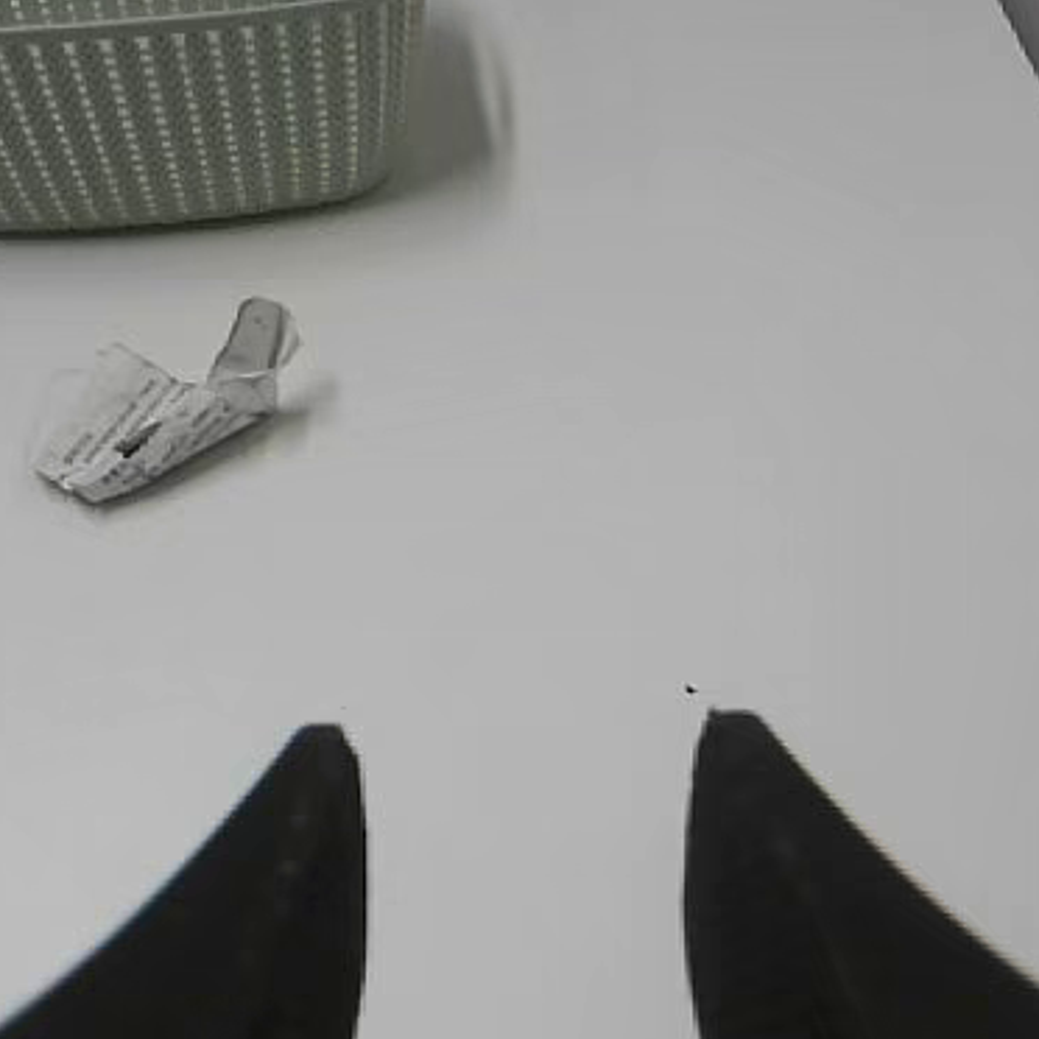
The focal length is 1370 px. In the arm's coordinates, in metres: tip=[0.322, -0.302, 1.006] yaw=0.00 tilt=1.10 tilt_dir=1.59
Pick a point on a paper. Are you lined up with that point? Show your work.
Paper: pixel (141, 423)
Going straight down, the gripper lands: below the picture
Offset right in the picture ~ -0.124 m
Offset up in the picture ~ 0.243 m
Picture right, in the arm's axes = (cos(yaw), sin(yaw)) = (cos(0.00), sin(0.00)) = (1.000, 0.000)
Picture up, in the arm's axes = (-sin(yaw), cos(yaw)) = (0.000, 1.000)
Move = offset right * picture right + offset up * picture up = -0.124 * (1.000, 0.000) + 0.243 * (0.000, 1.000) = (-0.124, 0.243) m
Goal = tip + move = (0.322, -0.302) + (-0.124, 0.243) = (0.198, -0.059) m
Length of the move = sqrt((-0.124)**2 + 0.243**2) = 0.273 m
Lined up (within 0.02 m)? 0.273 >= 0.02, so no
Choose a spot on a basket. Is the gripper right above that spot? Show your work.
Basket: pixel (54, 74)
Going straight down, the gripper lands: below the picture
Offset right in the picture ~ -0.153 m
Offset up in the picture ~ 0.341 m
Picture right, in the arm's axes = (cos(yaw), sin(yaw)) = (cos(0.00), sin(0.00)) = (1.000, 0.000)
Picture up, in the arm's axes = (-sin(yaw), cos(yaw)) = (0.000, 1.000)
Move = offset right * picture right + offset up * picture up = -0.153 * (1.000, 0.000) + 0.341 * (0.000, 1.000) = (-0.153, 0.341) m
Goal = tip + move = (0.322, -0.302) + (-0.153, 0.341) = (0.169, 0.039) m
Length of the move = sqrt((-0.153)**2 + 0.341**2) = 0.374 m
Lined up (within 0.02 m)? 0.374 >= 0.02, so no
